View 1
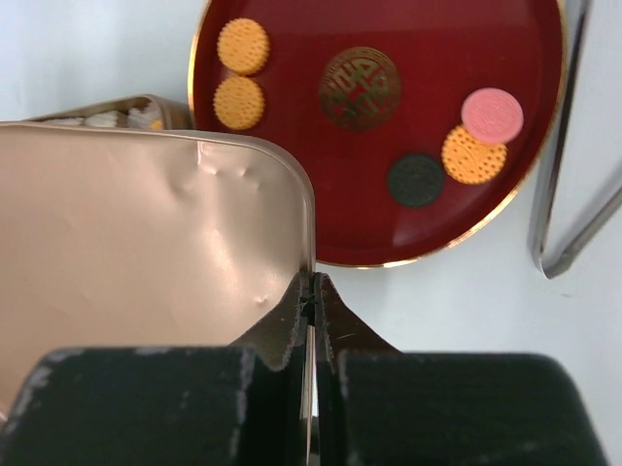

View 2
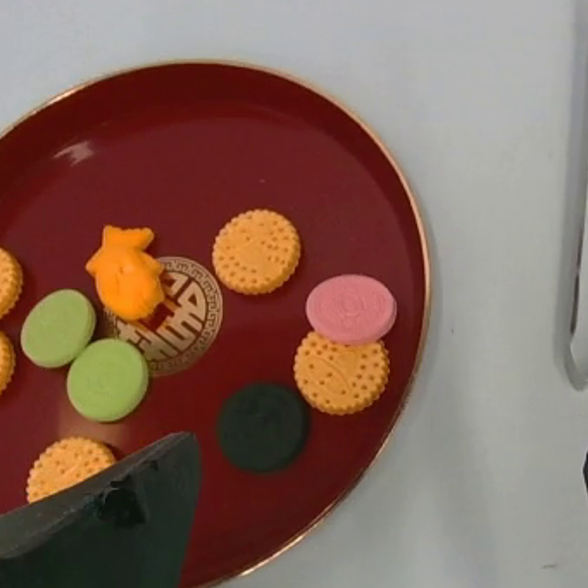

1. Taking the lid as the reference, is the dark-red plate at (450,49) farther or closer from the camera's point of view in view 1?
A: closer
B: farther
B
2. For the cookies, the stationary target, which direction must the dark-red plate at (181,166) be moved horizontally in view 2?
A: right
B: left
A
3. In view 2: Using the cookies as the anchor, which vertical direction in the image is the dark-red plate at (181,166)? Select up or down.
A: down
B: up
B
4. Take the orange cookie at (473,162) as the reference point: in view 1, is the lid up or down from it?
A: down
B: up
A
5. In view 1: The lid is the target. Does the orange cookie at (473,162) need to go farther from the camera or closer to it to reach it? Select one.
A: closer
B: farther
A
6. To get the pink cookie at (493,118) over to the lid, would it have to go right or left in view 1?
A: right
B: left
B
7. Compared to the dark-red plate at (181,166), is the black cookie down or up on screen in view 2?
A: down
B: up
A
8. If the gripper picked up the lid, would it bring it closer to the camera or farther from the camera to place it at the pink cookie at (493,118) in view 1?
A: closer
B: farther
B
